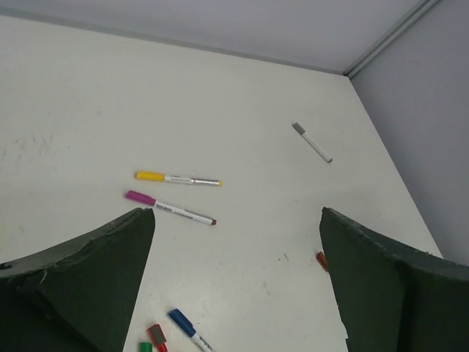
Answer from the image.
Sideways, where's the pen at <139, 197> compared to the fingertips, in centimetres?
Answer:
Should be 13.9 cm left.
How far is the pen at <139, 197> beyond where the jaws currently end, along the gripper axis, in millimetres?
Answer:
Approximately 160 mm.
